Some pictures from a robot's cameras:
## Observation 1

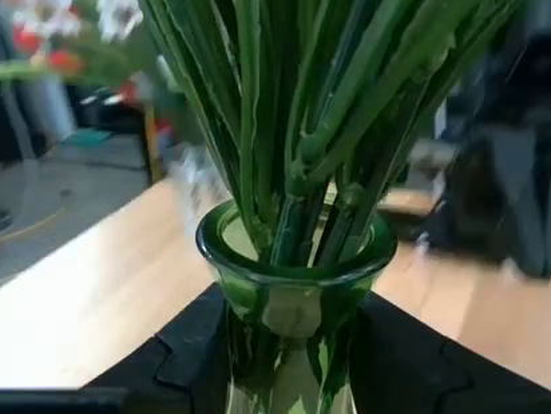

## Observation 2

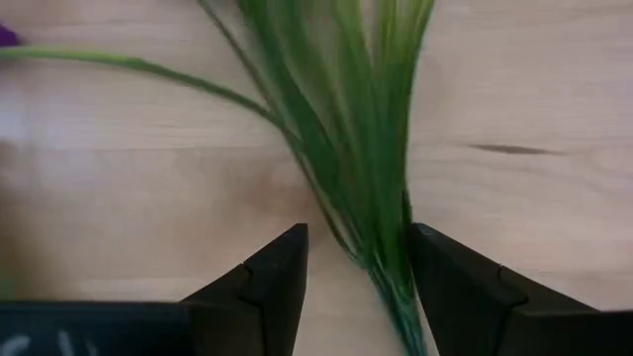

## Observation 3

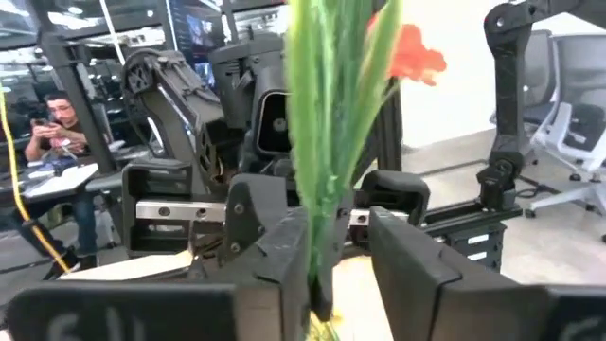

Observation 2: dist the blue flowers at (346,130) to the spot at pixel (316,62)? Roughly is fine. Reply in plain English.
The distance of the blue flowers at (346,130) from the spot at pixel (316,62) is about 1 inch.

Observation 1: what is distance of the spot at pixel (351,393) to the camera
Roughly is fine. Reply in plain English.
From where the picture was taken, the spot at pixel (351,393) is about 4 inches away.

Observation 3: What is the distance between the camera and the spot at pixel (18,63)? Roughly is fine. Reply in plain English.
Along the camera's viewing axis, the spot at pixel (18,63) is 106 inches out.

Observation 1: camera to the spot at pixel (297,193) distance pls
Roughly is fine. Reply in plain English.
The distance between the lens and the spot at pixel (297,193) is 3 inches.

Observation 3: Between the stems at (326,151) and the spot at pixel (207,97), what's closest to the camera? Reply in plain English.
From the camera's viewpoint, the closer of the stems at (326,151) and the spot at pixel (207,97) is the stems at (326,151).

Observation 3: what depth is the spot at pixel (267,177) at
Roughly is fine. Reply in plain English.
The z-distance from the camera to the spot at pixel (267,177) is 7 inches.

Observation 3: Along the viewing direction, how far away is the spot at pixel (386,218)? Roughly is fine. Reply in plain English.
Along the camera's viewing axis, the spot at pixel (386,218) is 4 inches out.

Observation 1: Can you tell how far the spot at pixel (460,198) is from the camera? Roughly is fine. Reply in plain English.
The picture puts the spot at pixel (460,198) at a depth of 10 inches.

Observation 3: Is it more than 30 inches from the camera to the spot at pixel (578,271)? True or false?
True

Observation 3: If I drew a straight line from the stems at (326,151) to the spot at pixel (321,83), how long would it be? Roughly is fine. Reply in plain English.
A straight line from the stems at (326,151) to the spot at pixel (321,83) would be 1 inch long.

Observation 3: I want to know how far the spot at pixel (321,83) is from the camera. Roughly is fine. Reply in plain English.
The z-distance from the camera to the spot at pixel (321,83) is 4 inches.

